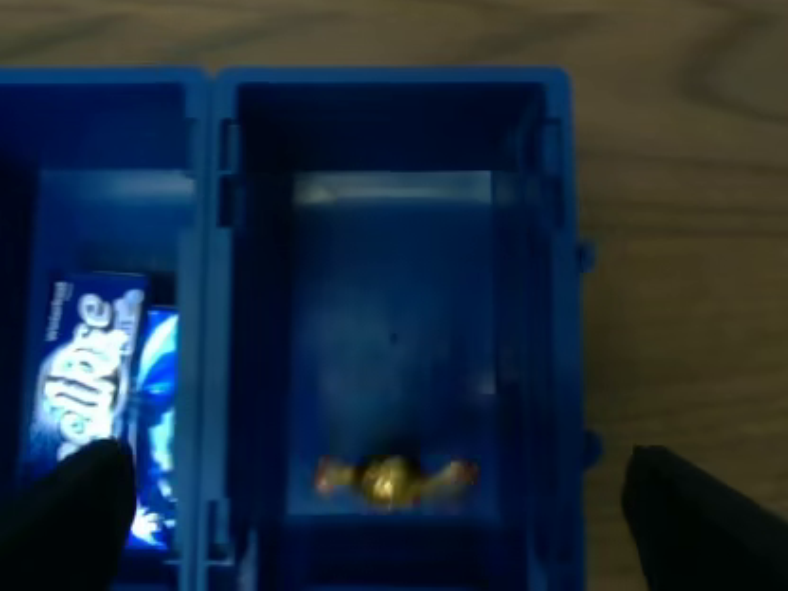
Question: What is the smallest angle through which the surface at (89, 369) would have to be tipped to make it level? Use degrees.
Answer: 10°.

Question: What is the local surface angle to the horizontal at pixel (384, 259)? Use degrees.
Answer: 3°.

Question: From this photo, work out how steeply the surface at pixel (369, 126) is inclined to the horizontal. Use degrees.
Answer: 86°.

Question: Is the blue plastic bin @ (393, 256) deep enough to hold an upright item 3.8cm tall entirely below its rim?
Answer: Yep.

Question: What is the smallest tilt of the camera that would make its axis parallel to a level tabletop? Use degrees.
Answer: 86°.

